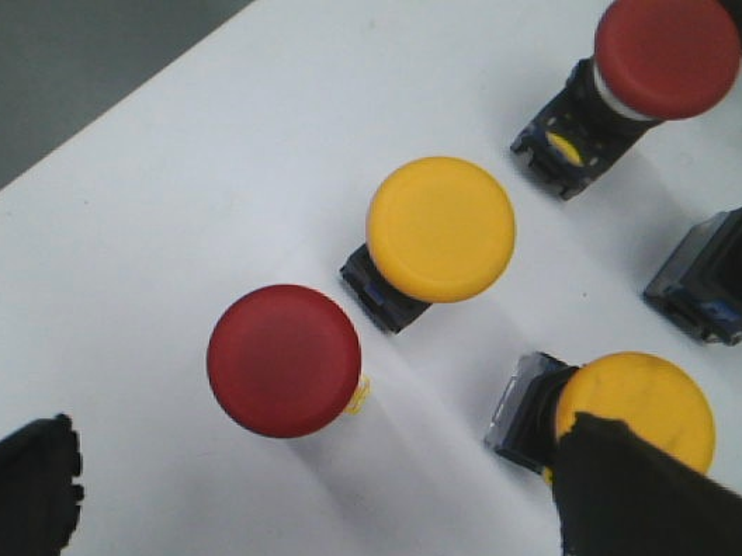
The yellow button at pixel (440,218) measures 4 cm across.
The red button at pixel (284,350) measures 4 cm across.
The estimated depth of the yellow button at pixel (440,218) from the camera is 17 cm.
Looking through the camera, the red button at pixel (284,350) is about 17 cm away.
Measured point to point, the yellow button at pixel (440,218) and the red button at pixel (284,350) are 5 cm apart.
